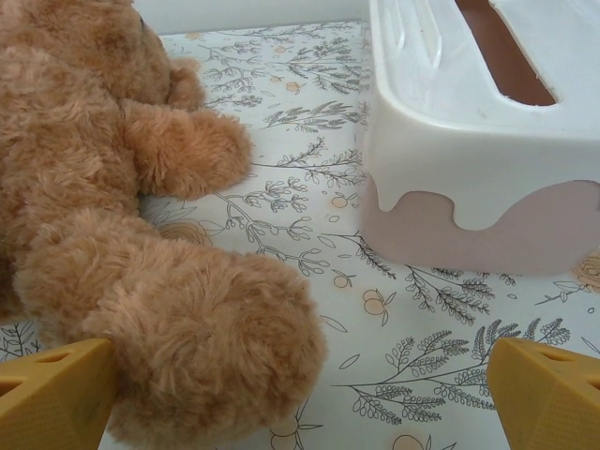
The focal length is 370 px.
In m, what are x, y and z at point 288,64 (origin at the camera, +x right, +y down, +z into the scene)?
(-0.011, -0.144, 0.330)

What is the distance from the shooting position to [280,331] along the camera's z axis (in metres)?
0.099

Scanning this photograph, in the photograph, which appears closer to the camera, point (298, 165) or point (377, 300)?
point (377, 300)

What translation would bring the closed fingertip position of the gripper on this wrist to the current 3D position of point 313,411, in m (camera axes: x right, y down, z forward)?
(0.004, 0.040, 0.053)

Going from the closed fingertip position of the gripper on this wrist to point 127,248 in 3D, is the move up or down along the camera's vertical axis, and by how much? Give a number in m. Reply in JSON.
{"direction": "up", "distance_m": 0.027}

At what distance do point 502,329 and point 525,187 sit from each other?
0.236ft

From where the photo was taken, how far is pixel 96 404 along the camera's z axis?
86 millimetres

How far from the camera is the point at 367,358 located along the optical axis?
0.160m

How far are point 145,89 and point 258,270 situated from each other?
166 mm

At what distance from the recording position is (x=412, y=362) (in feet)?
0.524

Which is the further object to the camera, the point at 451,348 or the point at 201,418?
the point at 451,348

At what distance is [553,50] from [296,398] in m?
0.186

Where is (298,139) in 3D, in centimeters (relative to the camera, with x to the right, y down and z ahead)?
(-0.2, -6.0, 26.0)

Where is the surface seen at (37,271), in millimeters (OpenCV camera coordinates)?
(-82, 15, 113)

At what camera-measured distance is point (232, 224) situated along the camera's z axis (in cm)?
20.8

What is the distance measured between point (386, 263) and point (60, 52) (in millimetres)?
196

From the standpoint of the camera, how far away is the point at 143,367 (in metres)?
0.091

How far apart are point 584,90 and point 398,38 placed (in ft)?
0.260

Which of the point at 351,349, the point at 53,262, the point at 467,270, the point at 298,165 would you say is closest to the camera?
the point at 53,262

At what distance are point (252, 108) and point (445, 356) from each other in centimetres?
21.7

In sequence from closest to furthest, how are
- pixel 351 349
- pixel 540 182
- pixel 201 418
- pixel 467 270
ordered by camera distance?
1. pixel 201 418
2. pixel 540 182
3. pixel 351 349
4. pixel 467 270

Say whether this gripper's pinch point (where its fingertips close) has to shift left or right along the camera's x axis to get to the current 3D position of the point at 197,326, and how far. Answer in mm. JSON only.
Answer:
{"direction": "left", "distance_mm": 27}

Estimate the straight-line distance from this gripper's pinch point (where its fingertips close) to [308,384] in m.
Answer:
0.014

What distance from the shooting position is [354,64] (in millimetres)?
332

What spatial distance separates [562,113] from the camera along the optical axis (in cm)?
13.4

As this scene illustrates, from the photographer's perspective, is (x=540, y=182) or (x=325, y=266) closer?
(x=540, y=182)

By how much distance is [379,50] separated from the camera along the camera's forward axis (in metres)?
0.162
